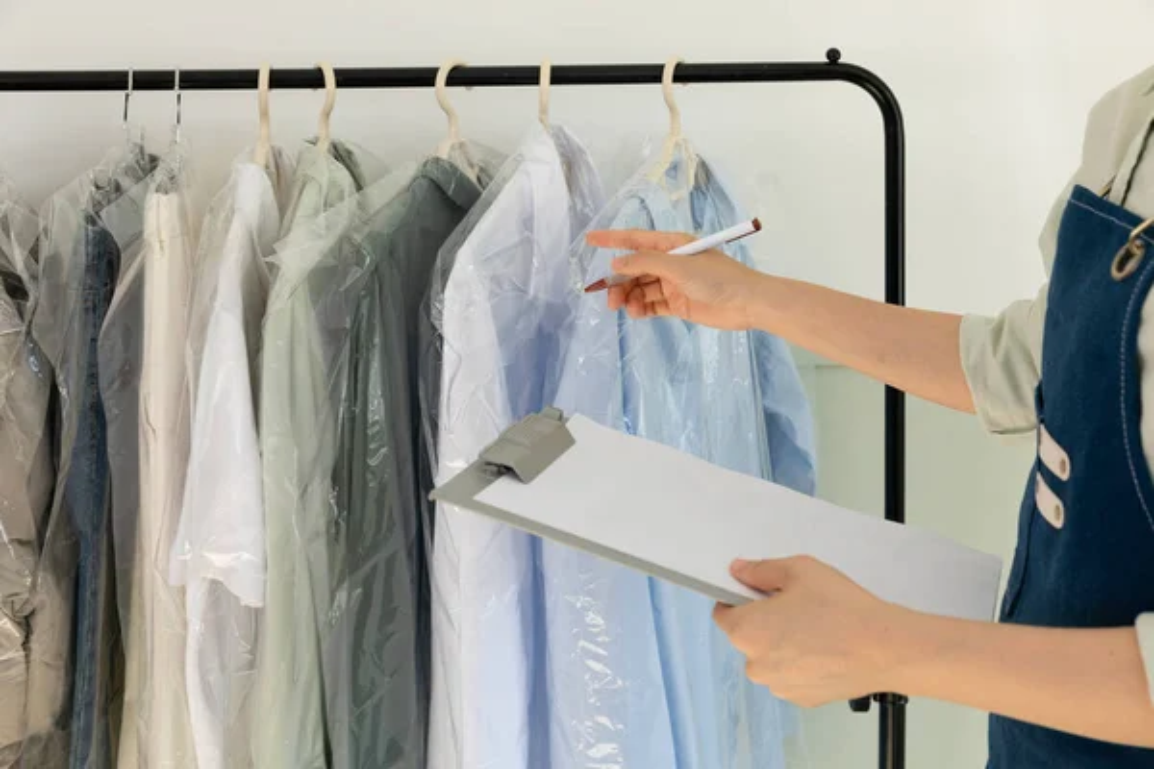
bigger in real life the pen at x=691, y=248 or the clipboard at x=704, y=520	the clipboard
